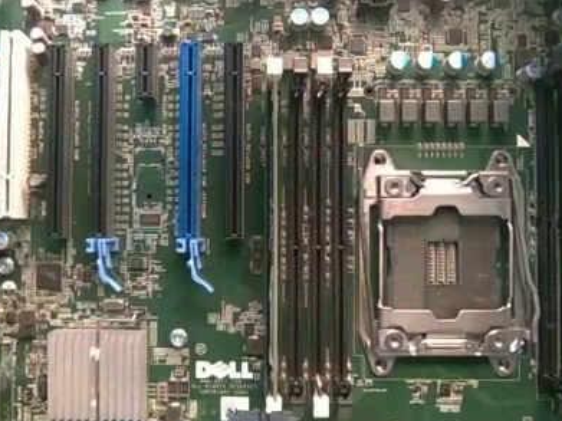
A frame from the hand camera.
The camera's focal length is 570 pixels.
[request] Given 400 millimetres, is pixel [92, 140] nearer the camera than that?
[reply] Yes.
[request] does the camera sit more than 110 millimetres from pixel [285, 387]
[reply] Yes.
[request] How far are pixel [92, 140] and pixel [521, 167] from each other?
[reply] 199 millimetres.
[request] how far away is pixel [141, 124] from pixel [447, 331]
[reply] 170 millimetres.
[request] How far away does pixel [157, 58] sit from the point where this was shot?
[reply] 259 millimetres.
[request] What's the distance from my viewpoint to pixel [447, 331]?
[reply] 262 millimetres.
